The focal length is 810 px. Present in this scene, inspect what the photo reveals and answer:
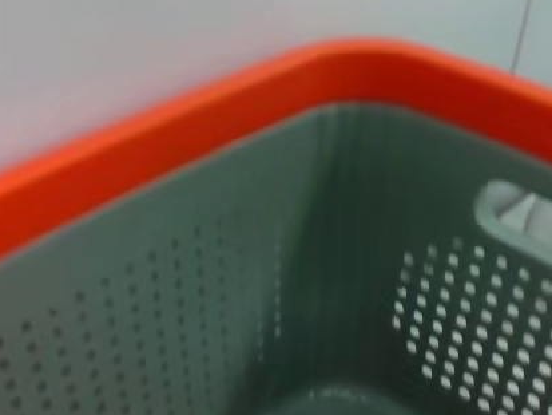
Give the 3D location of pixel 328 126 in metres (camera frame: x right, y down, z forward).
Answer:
(0.021, -0.033, 0.326)

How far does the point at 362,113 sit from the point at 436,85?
0.032 metres

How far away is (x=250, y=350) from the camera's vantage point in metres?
0.376

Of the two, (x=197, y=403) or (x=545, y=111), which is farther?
(x=197, y=403)

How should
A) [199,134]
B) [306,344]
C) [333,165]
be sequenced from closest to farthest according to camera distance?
[199,134] → [333,165] → [306,344]

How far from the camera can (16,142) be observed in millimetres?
254

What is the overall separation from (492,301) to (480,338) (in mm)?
23

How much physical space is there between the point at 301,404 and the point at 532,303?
0.140 m

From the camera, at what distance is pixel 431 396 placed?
0.394 metres

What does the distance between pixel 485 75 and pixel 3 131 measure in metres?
0.168

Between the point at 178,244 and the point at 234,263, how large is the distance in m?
0.037

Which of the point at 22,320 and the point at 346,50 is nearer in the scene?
the point at 22,320

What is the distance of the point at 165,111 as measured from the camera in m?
0.274

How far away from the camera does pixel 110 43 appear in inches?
10.25

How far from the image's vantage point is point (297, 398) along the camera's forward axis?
415 millimetres

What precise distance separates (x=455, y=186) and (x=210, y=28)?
116 mm

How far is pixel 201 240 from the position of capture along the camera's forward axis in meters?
0.312

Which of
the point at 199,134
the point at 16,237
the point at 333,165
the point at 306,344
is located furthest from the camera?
the point at 306,344

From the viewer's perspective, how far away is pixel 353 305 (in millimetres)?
384

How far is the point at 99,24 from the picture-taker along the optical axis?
0.834ft

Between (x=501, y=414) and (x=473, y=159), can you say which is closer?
(x=473, y=159)

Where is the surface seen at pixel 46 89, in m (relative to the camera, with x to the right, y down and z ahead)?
(-0.070, -0.036, 0.252)

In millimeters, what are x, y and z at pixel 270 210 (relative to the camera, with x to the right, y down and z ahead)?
(-2, 1, 333)
